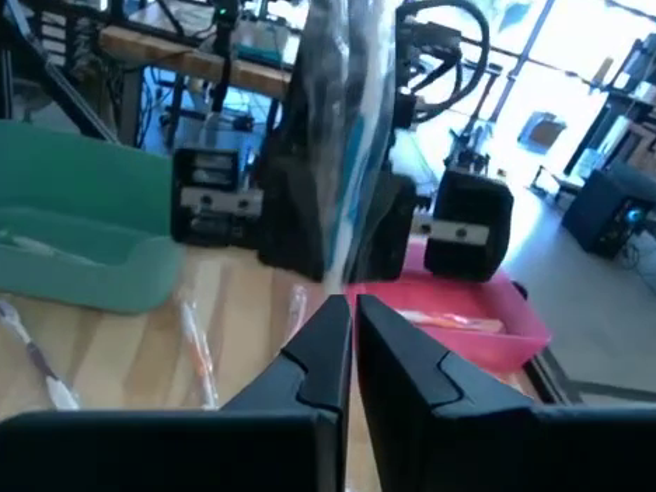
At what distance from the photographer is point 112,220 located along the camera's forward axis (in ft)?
1.961

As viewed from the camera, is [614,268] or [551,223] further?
[551,223]

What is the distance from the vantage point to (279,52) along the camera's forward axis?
165.9 cm

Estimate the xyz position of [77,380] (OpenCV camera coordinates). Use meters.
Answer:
(-0.231, 0.124, 0.415)

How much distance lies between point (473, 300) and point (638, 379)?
1985 mm

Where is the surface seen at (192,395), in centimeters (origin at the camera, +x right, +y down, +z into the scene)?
(-13.0, 14.4, 43.8)

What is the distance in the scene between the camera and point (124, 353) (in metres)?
0.454

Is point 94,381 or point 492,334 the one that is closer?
point 94,381

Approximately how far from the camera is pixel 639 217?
3.091 metres

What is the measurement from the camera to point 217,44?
58.84 inches

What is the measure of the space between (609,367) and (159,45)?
235.1 cm

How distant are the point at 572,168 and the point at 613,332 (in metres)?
2.024

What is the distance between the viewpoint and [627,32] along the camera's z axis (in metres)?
3.712

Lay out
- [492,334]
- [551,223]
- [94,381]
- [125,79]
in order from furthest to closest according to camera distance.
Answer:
[551,223]
[125,79]
[492,334]
[94,381]

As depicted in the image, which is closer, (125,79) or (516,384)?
(516,384)

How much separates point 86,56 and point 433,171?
2.509 metres

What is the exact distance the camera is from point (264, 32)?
1.682 metres

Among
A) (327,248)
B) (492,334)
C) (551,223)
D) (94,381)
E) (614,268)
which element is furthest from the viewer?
(551,223)

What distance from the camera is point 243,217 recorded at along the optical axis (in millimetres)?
262

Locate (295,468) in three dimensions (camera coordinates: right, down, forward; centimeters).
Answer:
(-0.3, 1.7, 3.6)

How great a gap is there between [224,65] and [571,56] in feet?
11.645

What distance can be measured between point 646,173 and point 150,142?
11.159 feet

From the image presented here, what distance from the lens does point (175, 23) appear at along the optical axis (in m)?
1.533
